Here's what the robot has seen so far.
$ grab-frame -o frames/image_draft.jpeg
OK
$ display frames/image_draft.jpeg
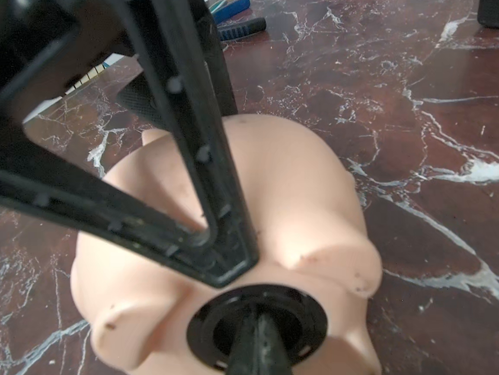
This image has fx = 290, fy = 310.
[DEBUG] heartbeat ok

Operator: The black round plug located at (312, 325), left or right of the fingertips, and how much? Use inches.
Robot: 0.7 inches to the right
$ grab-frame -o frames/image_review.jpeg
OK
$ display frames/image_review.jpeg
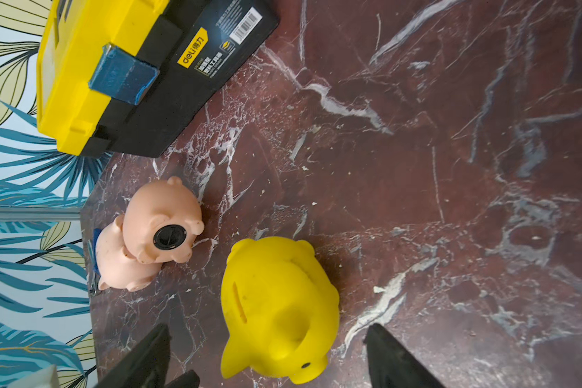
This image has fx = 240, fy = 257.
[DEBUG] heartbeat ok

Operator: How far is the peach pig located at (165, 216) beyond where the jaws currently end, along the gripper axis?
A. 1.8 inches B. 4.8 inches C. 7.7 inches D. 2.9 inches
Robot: C. 7.7 inches
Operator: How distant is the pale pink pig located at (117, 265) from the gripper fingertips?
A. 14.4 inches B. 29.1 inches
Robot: A. 14.4 inches
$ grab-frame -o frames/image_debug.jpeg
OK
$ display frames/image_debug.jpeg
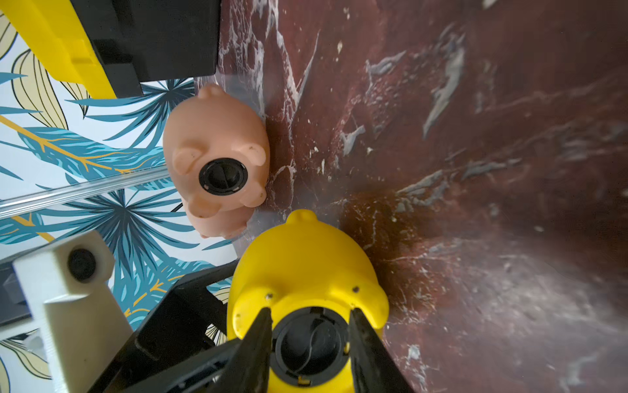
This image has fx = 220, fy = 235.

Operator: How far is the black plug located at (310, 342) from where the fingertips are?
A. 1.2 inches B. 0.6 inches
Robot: A. 1.2 inches
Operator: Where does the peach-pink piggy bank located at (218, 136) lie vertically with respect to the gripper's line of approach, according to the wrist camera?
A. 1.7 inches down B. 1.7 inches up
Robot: B. 1.7 inches up
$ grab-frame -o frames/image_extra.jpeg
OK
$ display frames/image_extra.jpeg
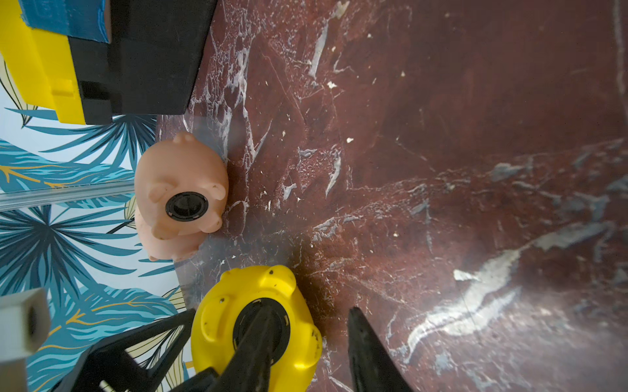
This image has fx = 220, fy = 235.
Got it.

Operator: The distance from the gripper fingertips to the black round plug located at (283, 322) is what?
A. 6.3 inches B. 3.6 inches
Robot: B. 3.6 inches
